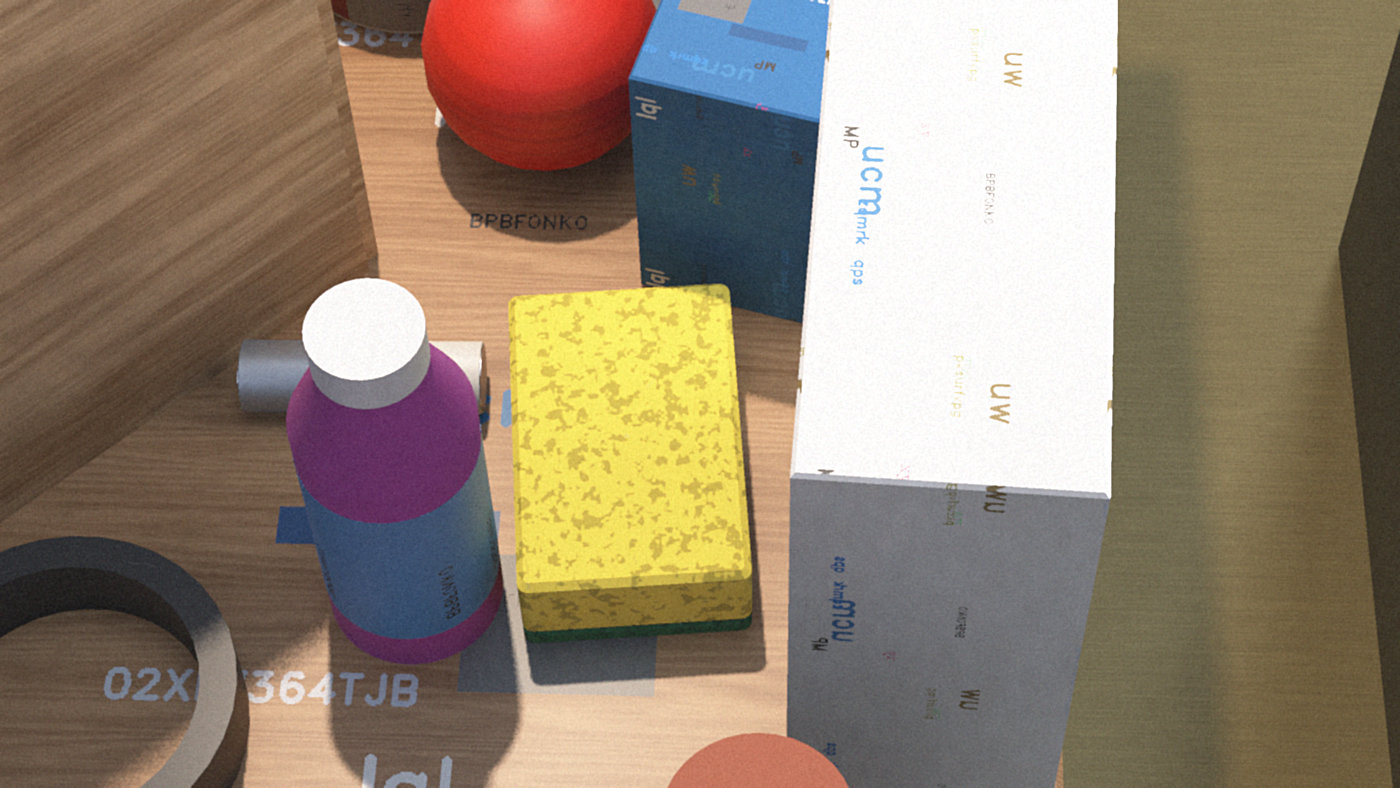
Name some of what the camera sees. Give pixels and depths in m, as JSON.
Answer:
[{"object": "bottle", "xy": [394, 477], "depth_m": 0.729}]

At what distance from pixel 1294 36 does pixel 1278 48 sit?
0.01 m

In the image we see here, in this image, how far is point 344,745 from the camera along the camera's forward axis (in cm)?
79.4

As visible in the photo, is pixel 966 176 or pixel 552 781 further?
pixel 552 781

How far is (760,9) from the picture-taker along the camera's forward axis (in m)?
0.81

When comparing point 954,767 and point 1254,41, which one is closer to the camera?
point 954,767

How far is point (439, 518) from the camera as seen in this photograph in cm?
74.9

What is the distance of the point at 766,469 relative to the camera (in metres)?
0.84

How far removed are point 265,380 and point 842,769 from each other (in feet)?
1.03

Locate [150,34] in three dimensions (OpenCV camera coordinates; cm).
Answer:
(-13.9, -9.1, 73.9)

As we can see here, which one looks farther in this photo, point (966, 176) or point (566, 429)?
point (566, 429)

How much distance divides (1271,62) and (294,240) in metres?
1.18

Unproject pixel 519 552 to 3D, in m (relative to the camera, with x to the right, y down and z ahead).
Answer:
(-0.049, 0.043, 0.791)

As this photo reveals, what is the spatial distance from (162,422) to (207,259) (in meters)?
0.06

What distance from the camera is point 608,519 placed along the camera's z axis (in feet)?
2.61

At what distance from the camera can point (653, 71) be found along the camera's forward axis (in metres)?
0.79

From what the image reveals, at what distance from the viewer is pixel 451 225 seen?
890mm

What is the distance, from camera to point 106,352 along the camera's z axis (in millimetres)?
816
